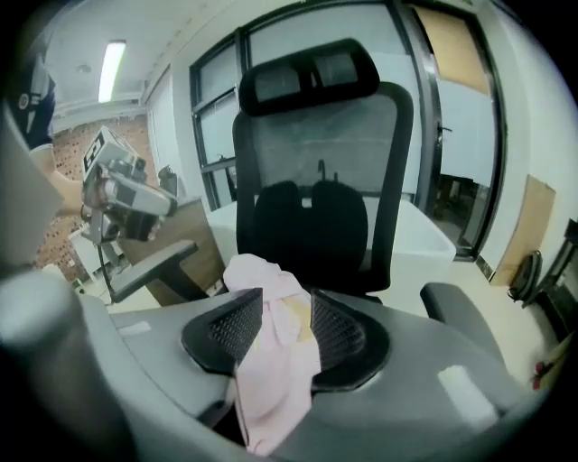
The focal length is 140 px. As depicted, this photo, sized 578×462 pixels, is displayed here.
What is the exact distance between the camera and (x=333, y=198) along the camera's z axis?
1.054ft

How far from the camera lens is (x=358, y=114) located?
0.244 metres

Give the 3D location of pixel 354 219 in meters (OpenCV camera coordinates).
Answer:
(0.163, -0.015, 0.311)

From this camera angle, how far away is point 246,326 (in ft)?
0.265

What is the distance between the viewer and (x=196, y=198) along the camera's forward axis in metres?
0.675

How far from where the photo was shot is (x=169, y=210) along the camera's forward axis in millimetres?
134

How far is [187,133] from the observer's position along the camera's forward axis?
4.678 feet

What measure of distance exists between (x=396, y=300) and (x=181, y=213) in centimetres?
110.2

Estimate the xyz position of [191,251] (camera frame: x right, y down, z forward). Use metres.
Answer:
(-0.254, 0.067, 0.317)

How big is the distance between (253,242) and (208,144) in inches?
75.31

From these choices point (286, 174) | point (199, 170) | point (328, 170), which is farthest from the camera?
point (199, 170)

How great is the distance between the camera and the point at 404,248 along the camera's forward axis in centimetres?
39.9

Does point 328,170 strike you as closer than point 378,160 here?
No

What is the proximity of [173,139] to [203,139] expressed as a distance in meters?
0.421

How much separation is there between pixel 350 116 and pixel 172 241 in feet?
2.862

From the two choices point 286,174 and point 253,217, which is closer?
point 286,174

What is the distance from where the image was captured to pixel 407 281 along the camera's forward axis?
41.6 centimetres
